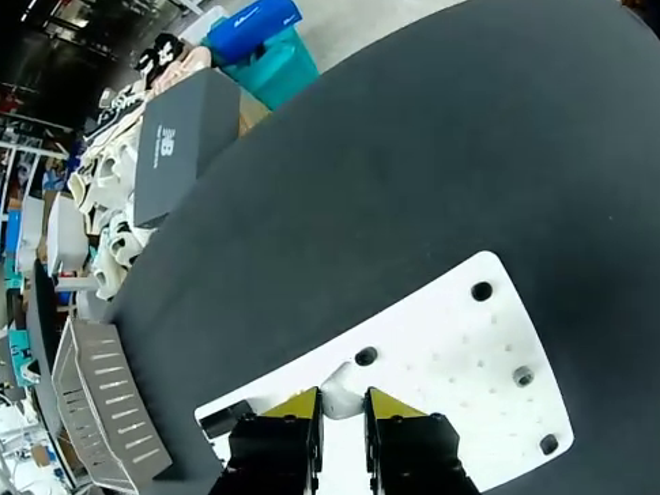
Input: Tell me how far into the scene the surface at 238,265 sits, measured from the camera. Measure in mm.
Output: Roughly 229 mm
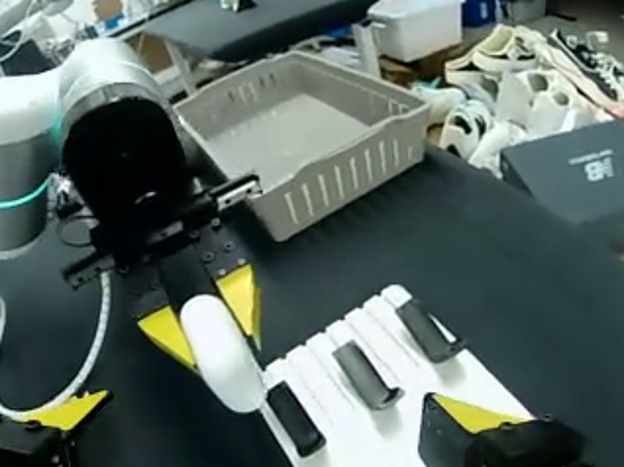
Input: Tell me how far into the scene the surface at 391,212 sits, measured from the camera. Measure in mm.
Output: Roughly 448 mm
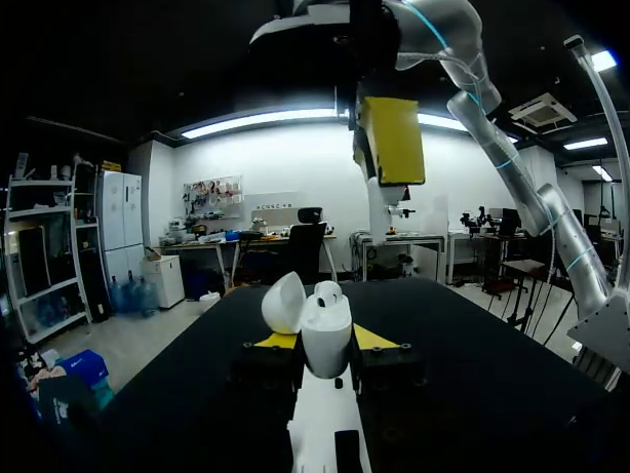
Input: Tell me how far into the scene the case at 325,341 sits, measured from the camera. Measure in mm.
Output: Roughly 86 mm
